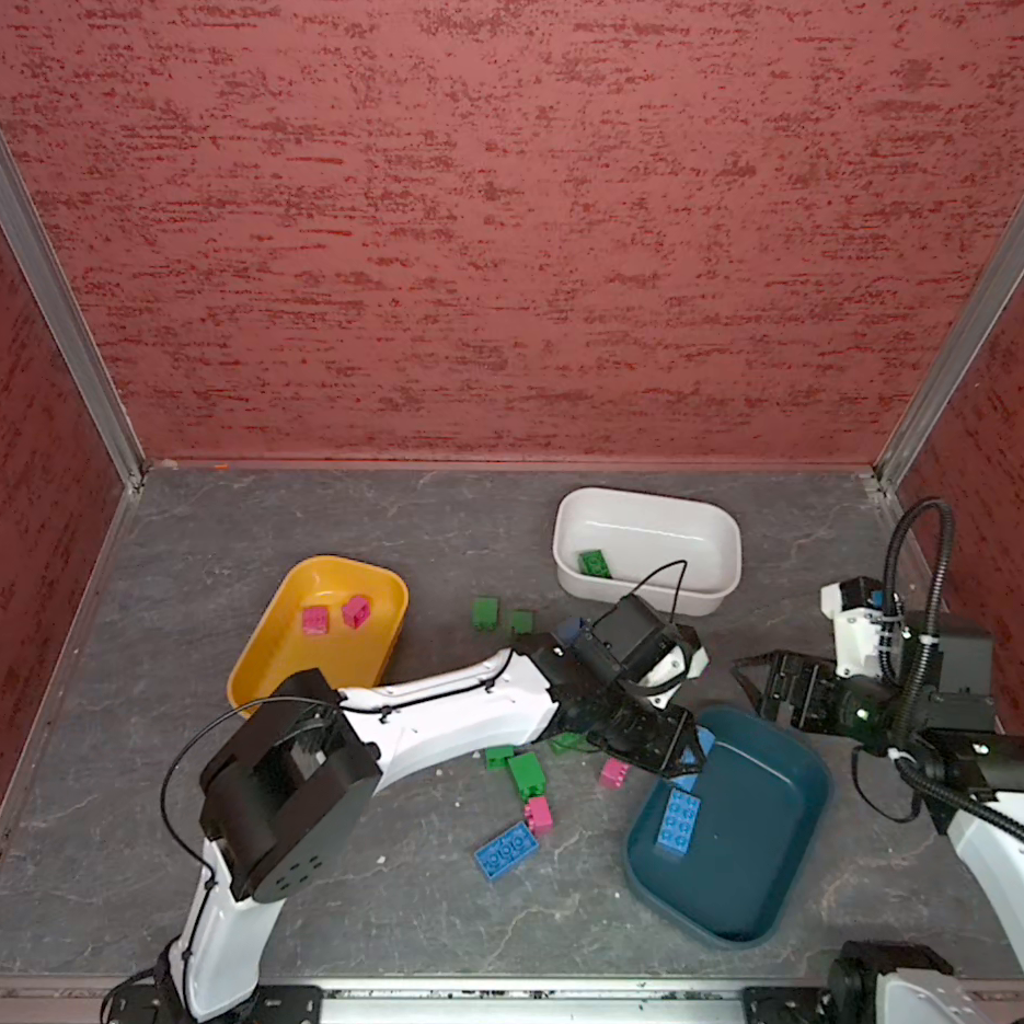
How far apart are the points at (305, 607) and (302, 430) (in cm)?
31.8
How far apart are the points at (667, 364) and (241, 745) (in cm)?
84.0
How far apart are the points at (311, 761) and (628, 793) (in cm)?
36.9
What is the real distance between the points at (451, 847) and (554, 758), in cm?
15.8
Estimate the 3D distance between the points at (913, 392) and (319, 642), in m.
0.937
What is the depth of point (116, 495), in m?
1.264
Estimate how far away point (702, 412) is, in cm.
120.6
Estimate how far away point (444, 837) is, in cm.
87.7
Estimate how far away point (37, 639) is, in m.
1.020
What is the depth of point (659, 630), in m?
0.692
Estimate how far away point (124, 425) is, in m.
1.215
